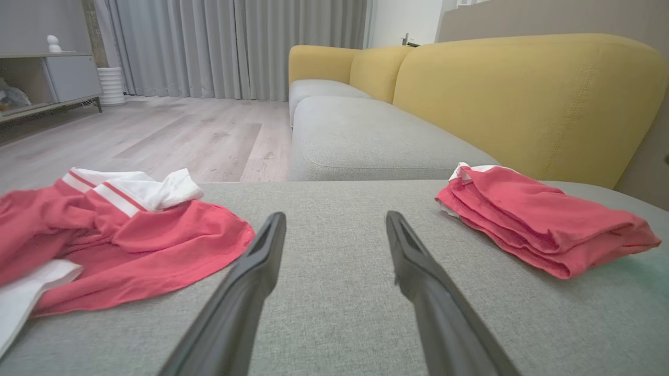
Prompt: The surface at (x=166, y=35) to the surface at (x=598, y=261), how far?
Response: 3993 mm

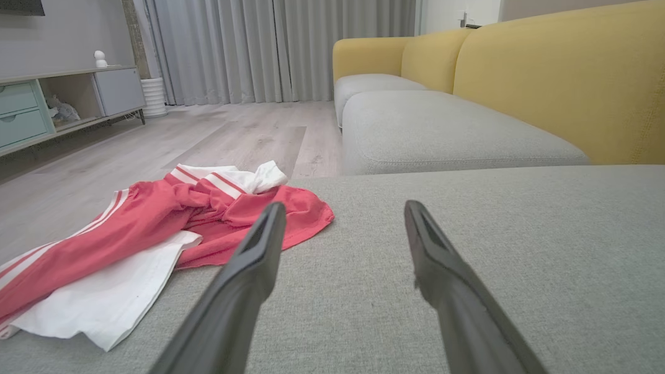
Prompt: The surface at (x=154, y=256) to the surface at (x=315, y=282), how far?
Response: 148 mm

